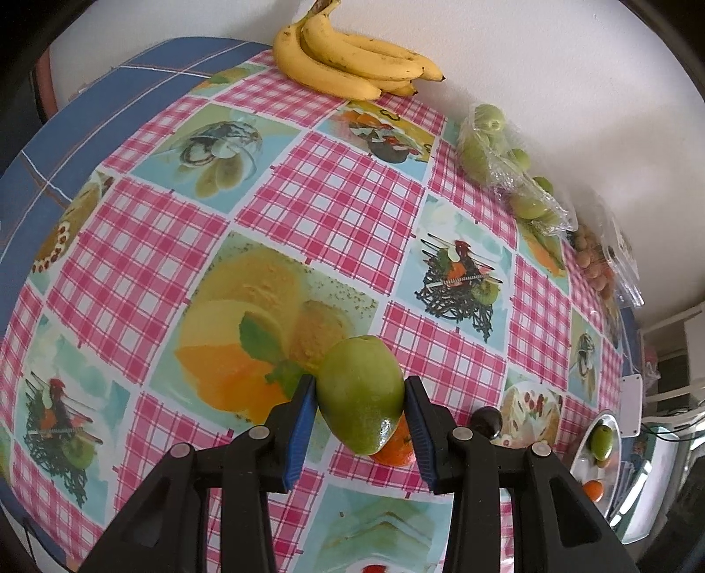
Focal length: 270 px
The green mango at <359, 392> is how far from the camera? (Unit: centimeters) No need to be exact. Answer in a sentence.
The green mango at <359, 392> lies at roughly 10 centimeters from the camera.

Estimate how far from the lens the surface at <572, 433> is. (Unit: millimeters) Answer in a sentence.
Measured from the camera, the surface at <572, 433> is 222 millimeters away.

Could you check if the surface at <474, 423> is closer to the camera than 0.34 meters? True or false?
true

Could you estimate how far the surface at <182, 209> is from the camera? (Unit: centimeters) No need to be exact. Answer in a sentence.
The distance between the lens and the surface at <182, 209> is 15 centimeters.

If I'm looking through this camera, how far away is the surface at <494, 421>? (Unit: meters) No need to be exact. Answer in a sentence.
From the viewpoint of this photo, the surface at <494, 421> is 0.16 meters away.

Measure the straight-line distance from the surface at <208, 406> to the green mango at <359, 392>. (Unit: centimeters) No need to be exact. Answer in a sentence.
As the crow flies, the surface at <208, 406> to the green mango at <359, 392> is 9 centimeters.

